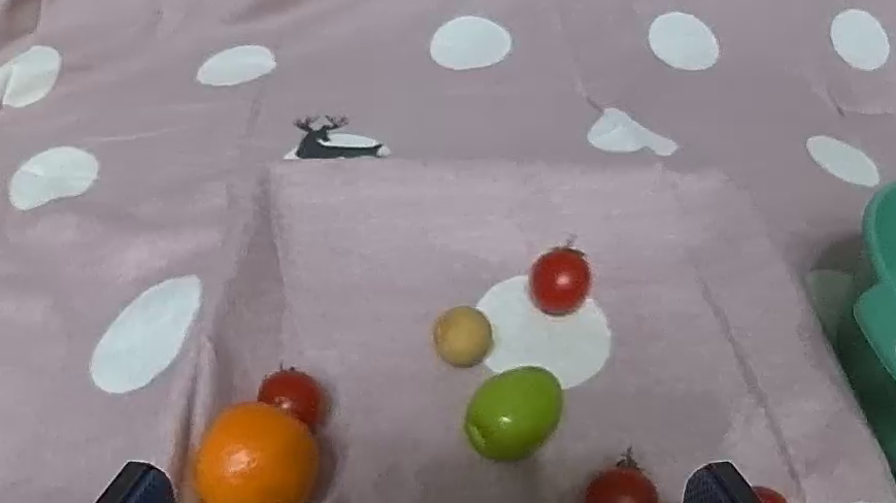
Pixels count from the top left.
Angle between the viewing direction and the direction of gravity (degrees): 48°
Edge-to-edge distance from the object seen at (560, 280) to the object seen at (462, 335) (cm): 4 cm
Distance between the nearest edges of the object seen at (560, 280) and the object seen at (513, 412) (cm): 6 cm
